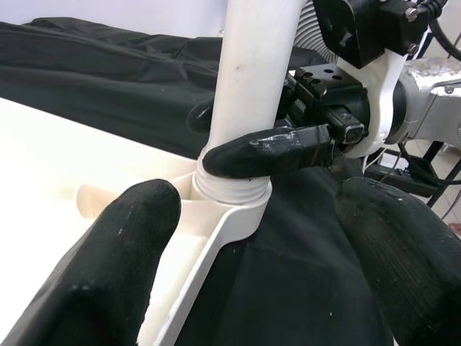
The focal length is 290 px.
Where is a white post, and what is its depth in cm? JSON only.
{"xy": [260, 29], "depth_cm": 14.5}
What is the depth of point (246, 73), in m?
0.156
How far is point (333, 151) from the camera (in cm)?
17.6
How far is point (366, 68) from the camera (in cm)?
17.3
